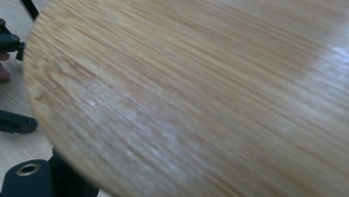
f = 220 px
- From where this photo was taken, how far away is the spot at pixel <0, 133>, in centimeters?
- Maybe 22.5 centimeters.
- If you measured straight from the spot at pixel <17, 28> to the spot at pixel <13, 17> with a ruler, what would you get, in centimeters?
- Close to 3.2 centimeters.
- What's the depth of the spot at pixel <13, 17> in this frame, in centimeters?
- Roughly 33.5 centimeters from the viewpoint.
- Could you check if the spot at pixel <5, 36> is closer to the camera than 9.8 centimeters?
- Nope.
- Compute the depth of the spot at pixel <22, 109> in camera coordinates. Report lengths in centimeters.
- The depth is 24.2 centimeters.
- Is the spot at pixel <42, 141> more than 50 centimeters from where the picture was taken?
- Nope.
